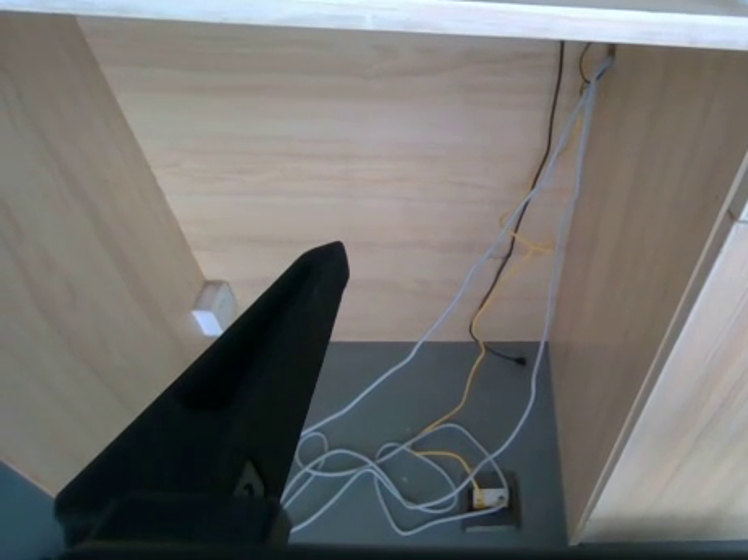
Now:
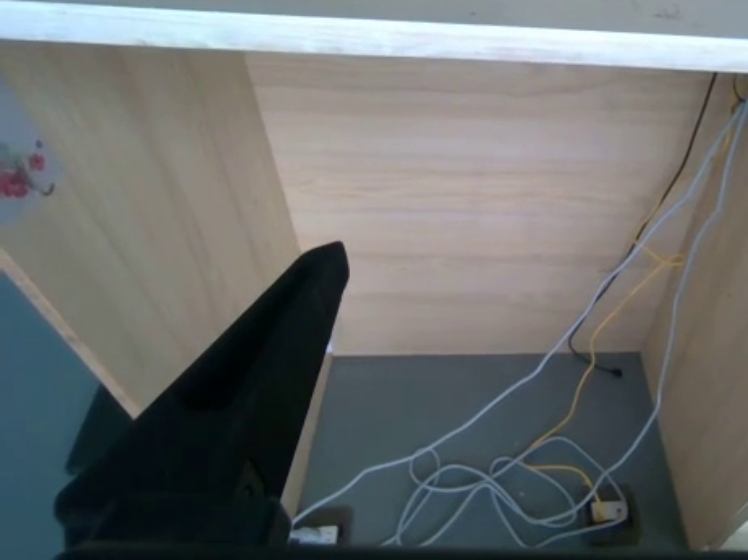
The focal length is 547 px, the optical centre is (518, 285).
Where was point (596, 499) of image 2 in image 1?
[474, 485]
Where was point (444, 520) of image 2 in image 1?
[322, 504]
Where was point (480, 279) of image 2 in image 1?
[368, 264]
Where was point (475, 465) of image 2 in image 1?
[361, 450]
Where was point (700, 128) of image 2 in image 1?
[558, 112]
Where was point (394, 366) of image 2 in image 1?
hidden
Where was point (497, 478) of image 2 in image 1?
[381, 463]
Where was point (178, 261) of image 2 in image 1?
out of view
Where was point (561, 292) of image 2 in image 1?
[453, 279]
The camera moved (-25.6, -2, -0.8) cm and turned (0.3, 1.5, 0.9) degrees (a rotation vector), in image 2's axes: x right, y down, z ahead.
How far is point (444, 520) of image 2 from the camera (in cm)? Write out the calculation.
In image 1: (322, 504)
Lens distortion: small
Corrected for the turn = (322, 504) rotated by (-0.3, -1.5, -0.9) degrees = (309, 513)
Disparity in x = 309 - 444 = -135 px
Pixels from centre = 309 - 518 = -209 px
Depth = (focal length * move right - pixels from centre * move ahead) / disparity = (547 * (-25.6) - (-209) * (-0.8)) / (-135) = (-14003.2 - 167.2) / (-135) = -14170.4 / (-135) = 105.0 cm
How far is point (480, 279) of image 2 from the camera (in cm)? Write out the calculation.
In image 1: (368, 264)
Lens distortion: small
Corrected for the turn = (368, 264) rotated by (-0.3, -1.5, -0.9) degrees = (352, 269)
Disparity in x = 352 - 480 = -128 px
Pixels from centre = 352 - 518 = -166 px
Depth = (focal length * move right - pixels from centre * move ahead) / disparity = (547 * (-25.6) - (-166) * (-0.8)) / (-128) = (-14003.2 - 132.8) / (-128) = -14136 / (-128) = 110.4 cm
